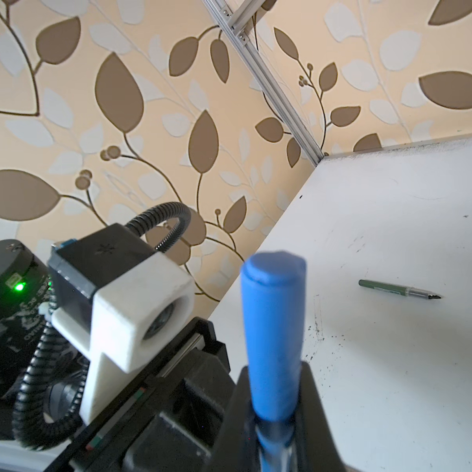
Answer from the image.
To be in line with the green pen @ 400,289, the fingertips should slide 191 millimeters right.
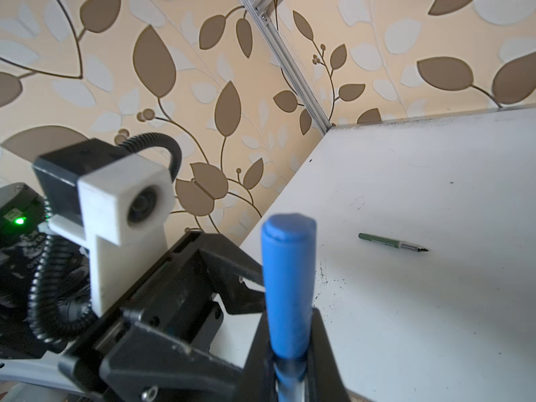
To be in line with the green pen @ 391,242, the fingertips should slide 184 millimeters right.
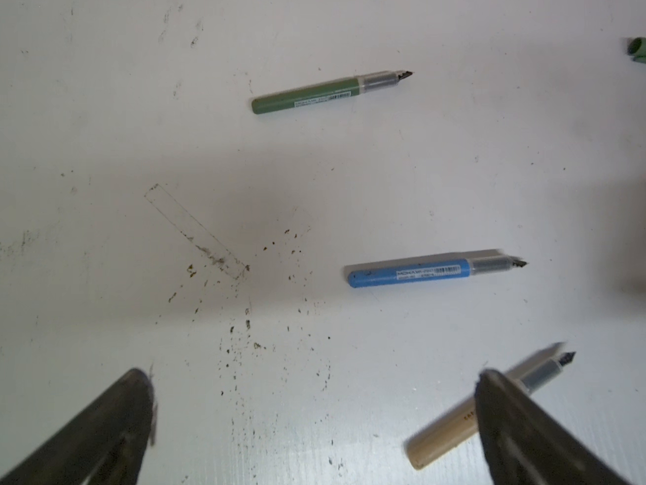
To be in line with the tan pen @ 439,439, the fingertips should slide 76 millimeters right.
